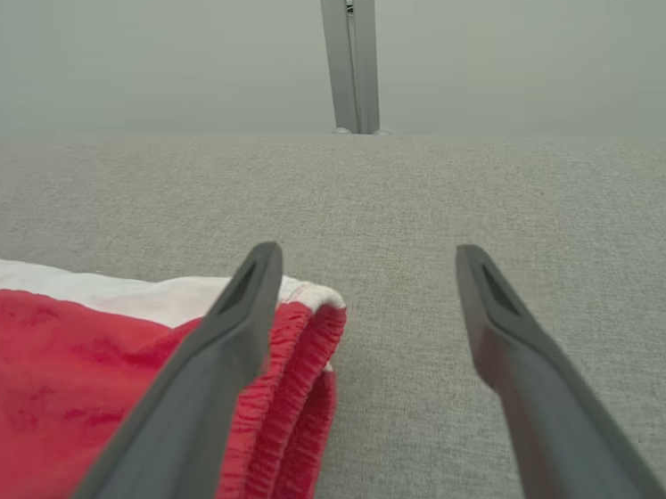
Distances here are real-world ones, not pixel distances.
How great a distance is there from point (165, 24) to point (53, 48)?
228 mm

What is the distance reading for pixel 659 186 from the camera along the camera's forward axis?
300 mm

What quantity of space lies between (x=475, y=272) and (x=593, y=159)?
1.027 ft

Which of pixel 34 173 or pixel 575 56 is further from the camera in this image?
pixel 575 56

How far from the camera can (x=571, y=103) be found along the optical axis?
24.51 inches

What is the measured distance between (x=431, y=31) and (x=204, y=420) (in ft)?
2.148

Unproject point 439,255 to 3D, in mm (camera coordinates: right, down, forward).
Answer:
(64, 3, 262)

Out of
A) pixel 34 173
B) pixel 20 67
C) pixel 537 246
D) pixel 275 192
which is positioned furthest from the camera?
pixel 20 67

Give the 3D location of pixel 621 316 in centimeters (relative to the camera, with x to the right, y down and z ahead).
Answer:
(14.6, 3.4, 21.6)

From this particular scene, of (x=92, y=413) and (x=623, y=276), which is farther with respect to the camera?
(x=623, y=276)

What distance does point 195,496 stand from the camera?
6.7 centimetres

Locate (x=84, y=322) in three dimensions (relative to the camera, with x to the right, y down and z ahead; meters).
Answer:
(-0.119, 0.035, 0.216)

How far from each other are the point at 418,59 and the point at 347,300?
0.516m

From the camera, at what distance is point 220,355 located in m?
0.077

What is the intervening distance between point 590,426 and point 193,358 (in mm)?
62

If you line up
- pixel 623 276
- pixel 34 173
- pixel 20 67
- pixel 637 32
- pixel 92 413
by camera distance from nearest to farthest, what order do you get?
pixel 92 413 < pixel 623 276 < pixel 34 173 < pixel 637 32 < pixel 20 67

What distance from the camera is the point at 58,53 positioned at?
752 millimetres

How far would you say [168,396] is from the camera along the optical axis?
0.226ft

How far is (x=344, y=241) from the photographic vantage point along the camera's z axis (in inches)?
11.03

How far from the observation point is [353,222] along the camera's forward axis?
0.971 ft

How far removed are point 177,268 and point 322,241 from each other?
91mm

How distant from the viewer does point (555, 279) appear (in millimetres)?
238

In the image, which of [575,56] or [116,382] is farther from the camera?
[575,56]
